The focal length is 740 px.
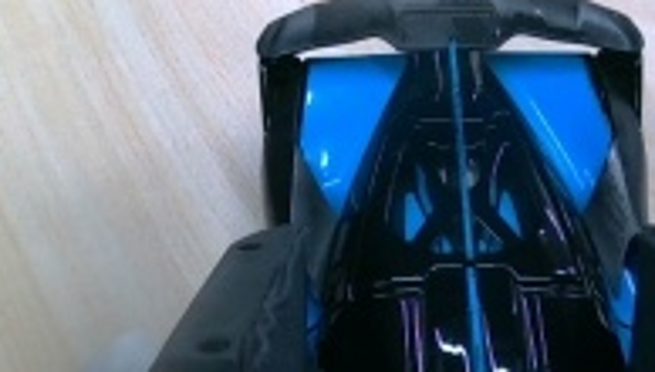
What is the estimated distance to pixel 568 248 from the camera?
0.299 feet

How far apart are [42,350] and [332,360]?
0.243ft

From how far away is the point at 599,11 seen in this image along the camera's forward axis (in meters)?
0.119

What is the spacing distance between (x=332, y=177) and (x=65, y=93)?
95 millimetres

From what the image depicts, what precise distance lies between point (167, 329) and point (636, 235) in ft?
0.289

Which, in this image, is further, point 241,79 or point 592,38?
point 241,79

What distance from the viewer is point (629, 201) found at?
98mm

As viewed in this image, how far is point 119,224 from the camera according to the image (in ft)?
0.506

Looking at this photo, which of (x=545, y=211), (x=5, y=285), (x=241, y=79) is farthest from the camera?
(x=241, y=79)

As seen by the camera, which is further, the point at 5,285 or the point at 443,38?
the point at 5,285

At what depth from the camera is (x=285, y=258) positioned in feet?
0.285

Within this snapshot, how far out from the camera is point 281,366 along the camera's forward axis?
3.10 inches

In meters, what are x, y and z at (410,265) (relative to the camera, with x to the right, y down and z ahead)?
(0.010, 0.010, 0.091)

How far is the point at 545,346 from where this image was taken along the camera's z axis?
3.28 inches

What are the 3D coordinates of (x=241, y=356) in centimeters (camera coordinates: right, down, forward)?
(-0.8, 1.6, 6.7)

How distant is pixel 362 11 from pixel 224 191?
5.1cm

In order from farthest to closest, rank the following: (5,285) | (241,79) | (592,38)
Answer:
(241,79)
(5,285)
(592,38)

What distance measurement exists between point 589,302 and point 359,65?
2.16 inches

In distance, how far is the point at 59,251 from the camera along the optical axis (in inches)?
5.98

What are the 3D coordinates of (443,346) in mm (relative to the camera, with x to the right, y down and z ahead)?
(14, 19, 84)

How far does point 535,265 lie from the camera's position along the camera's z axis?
0.292ft

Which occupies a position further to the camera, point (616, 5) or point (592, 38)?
point (616, 5)

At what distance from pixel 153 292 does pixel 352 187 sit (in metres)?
0.058
